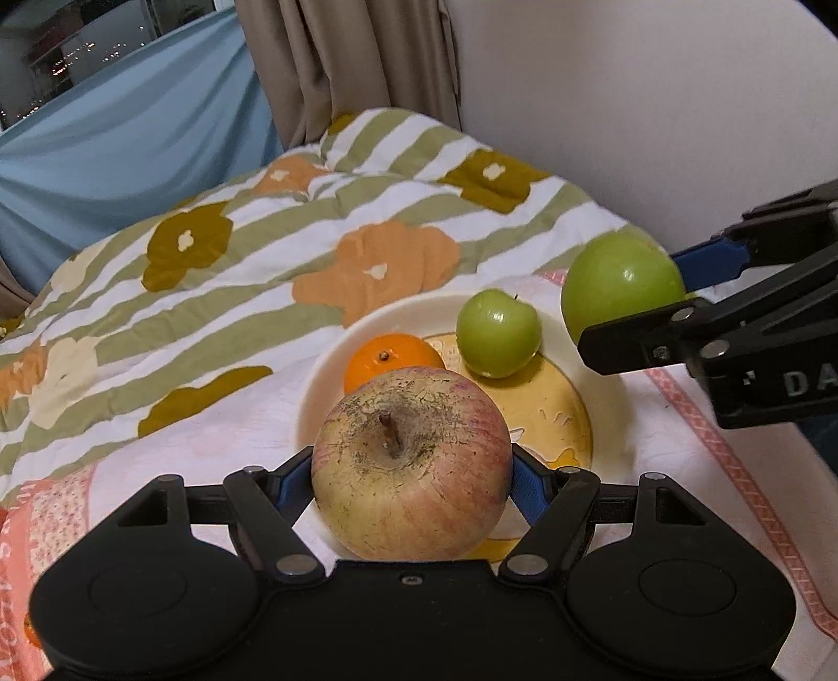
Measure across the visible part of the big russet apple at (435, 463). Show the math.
Actual size: about 6.4 cm
Edge pixels: (312, 463), (511, 463)
Size in pixels = 511 - 312 = 199 px
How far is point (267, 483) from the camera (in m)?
0.107
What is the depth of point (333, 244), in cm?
68.2
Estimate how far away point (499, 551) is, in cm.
18.5
